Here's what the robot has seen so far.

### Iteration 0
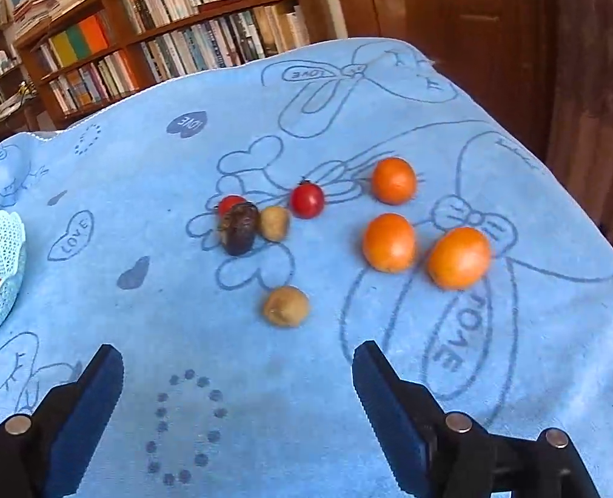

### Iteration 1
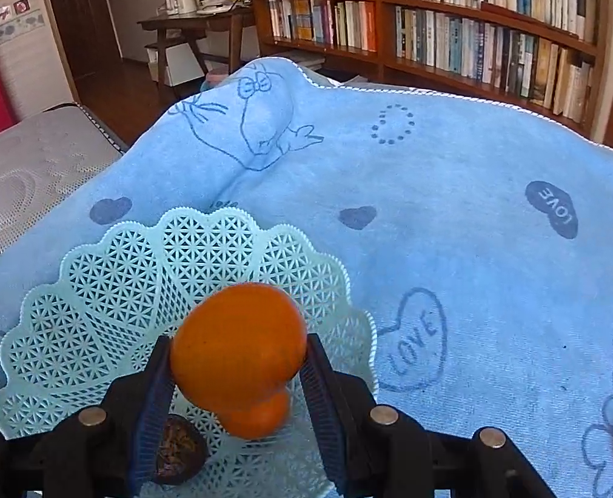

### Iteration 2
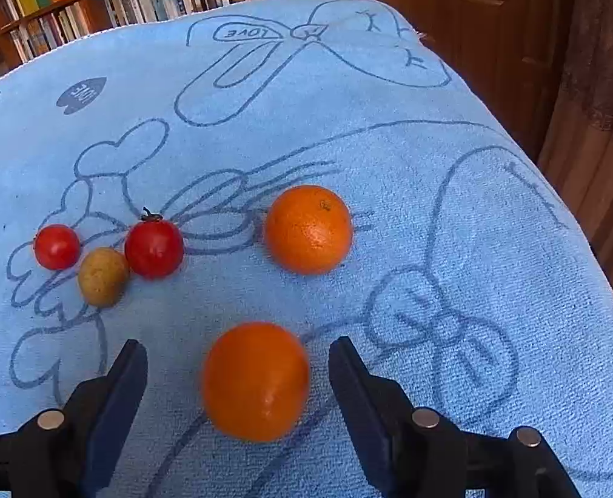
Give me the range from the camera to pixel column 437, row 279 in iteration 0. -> 22.6 cm

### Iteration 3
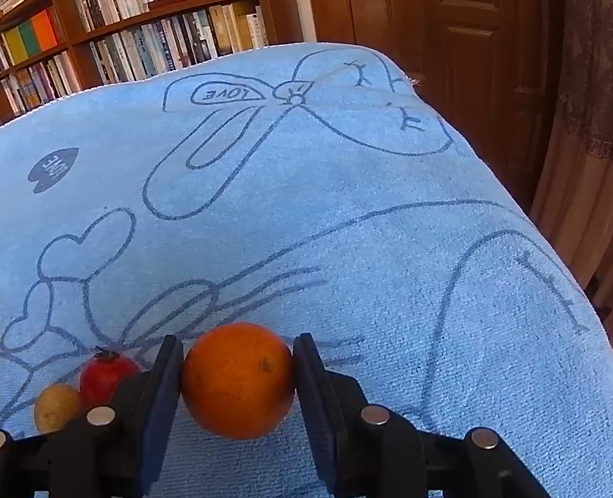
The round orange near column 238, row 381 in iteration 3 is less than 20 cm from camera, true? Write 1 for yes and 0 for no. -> 1
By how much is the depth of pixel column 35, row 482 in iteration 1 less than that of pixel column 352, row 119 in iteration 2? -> 19.2 cm
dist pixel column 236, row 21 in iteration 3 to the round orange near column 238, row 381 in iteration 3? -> 111.8 cm
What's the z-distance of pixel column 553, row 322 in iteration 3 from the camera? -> 14.6 cm
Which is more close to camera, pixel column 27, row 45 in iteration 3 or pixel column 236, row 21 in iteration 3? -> pixel column 236, row 21 in iteration 3
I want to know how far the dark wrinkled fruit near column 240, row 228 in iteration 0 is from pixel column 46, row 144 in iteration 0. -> 55.1 cm
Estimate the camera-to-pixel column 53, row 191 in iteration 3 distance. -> 27.2 cm
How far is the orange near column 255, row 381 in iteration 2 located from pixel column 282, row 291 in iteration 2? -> 5.9 cm
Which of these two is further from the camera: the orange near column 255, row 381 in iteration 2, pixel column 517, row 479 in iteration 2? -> the orange near column 255, row 381 in iteration 2
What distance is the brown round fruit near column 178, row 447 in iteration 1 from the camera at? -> 16.4 cm
